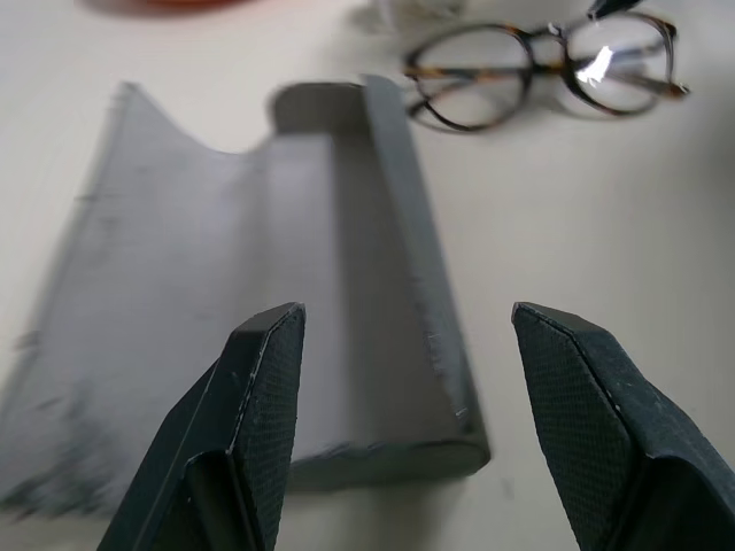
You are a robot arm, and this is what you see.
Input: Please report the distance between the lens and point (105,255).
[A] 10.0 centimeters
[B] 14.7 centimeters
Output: [B] 14.7 centimeters
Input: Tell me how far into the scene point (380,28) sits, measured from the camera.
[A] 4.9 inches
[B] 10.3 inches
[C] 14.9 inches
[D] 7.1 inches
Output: [B] 10.3 inches
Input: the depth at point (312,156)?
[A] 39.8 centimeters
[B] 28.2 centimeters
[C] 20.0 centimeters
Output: [C] 20.0 centimeters
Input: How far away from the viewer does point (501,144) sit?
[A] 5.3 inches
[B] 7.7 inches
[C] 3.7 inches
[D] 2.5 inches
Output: [B] 7.7 inches
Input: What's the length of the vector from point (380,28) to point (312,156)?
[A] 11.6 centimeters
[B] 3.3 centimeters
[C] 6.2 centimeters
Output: [A] 11.6 centimeters
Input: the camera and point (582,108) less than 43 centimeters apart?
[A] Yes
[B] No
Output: [A] Yes
